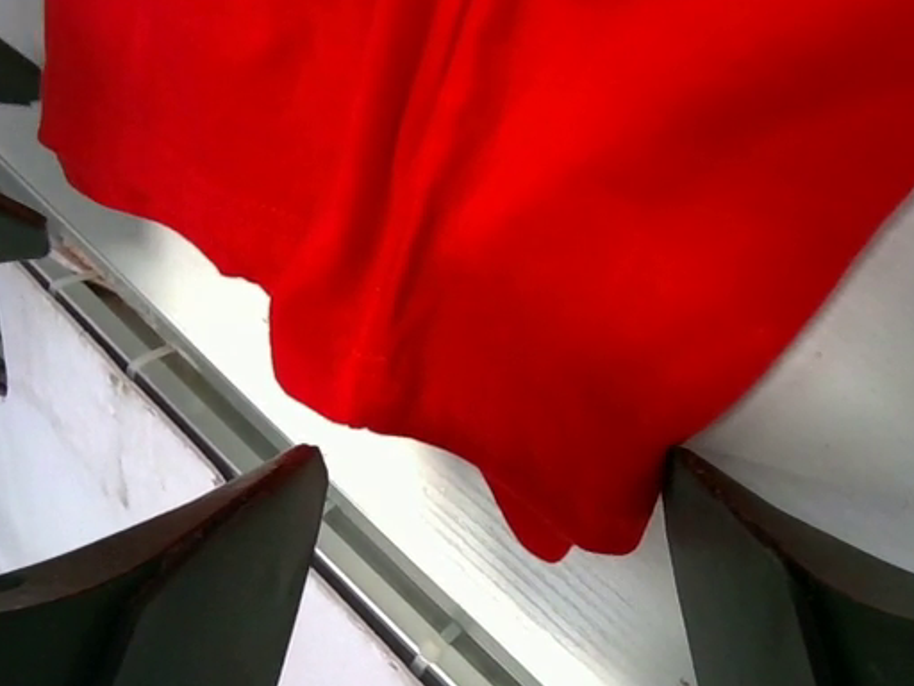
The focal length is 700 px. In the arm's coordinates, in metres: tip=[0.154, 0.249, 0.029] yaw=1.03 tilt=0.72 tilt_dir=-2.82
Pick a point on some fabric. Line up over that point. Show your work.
Fabric: pixel (541, 193)
Spot straight below the gripper: (515, 445)
Offset right in the image ≈ 0.005 m
Offset up in the image ≈ 0.056 m
Image right, in the arm's axes = (cos(yaw), sin(yaw)) = (cos(1.03), sin(1.03)) = (0.515, 0.857)
Image up, in the arm's axes = (-sin(yaw), cos(yaw)) = (-0.857, 0.515)
Move = offset right × image right + offset up × image up = 0.005 × (0.515, 0.857) + 0.056 × (-0.857, 0.515) = (-0.045, 0.033) m
Target = tip + move = (0.154, 0.249) + (-0.045, 0.033) = (0.109, 0.282) m
Distance to move = √((-0.045)² + 0.033²) = 0.056 m
Already lined up (within 0.02 m)? 0.056 ≥ 0.02, so no
